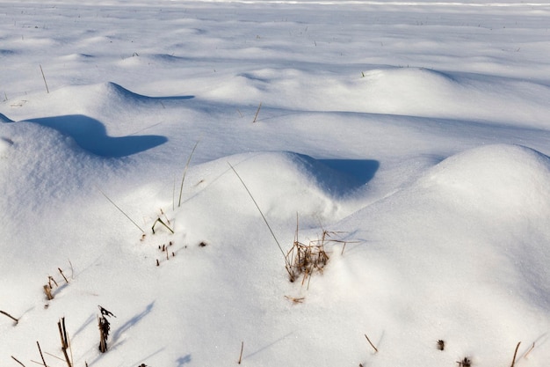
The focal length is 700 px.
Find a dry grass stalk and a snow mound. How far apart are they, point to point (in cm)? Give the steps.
Dry grass stalk: pixel (263, 217), depth ≈ 184.6 cm
Snow mound: pixel (266, 188), depth ≈ 190.9 cm
Offset in the image plane ≈ 7.6 cm
Depth offset = 190.9 - 184.6 = 6.3 cm
Straight-line distance = sqrt(offset in the image plane^2 + depth offset^2) = sqrt(7.6^2 + 6.3^2) = 9.9 cm
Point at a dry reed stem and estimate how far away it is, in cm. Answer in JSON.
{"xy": [185, 172], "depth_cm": 202.2}
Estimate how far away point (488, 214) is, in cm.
170.5
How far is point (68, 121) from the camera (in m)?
2.648
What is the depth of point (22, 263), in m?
1.784
